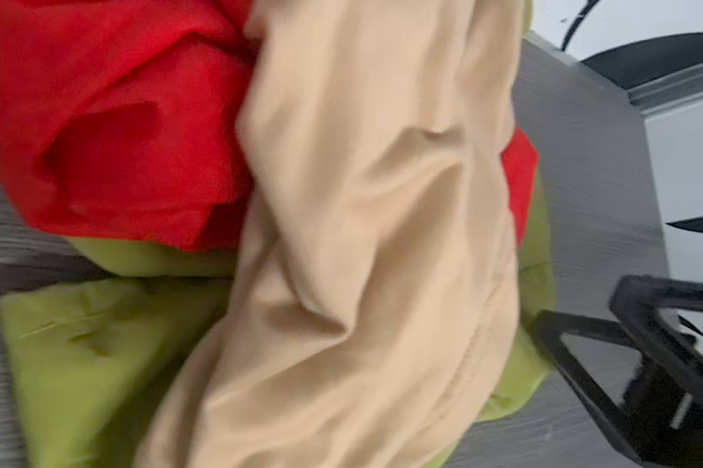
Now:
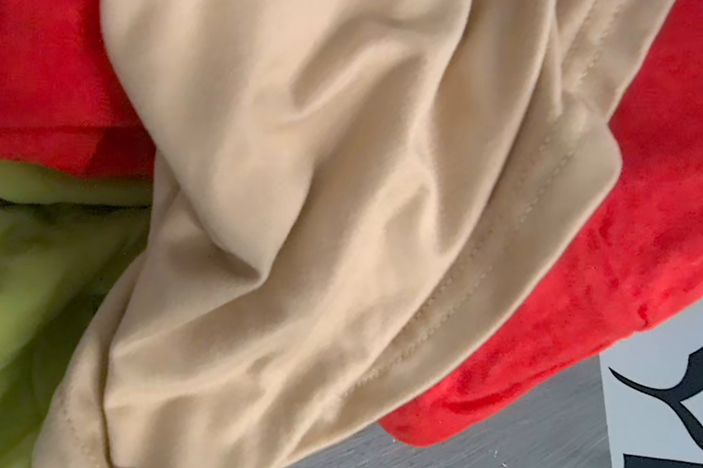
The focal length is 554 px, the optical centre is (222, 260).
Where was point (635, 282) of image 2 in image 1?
moved
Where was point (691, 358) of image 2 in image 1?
out of view
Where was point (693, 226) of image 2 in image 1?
moved
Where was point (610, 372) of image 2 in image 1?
out of view
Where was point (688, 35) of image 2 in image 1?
moved
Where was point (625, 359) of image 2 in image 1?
out of view
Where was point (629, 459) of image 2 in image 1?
out of view
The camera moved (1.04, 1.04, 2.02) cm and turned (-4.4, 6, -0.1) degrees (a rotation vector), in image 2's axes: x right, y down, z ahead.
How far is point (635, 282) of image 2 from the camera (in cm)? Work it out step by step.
Same point in image 1: it moved, so can't triangulate
Depth by eye ≈ 16.1 cm
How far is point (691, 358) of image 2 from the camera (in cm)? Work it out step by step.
Same point in image 1: out of view, so can't triangulate
Depth by eye ≈ 64.0 cm
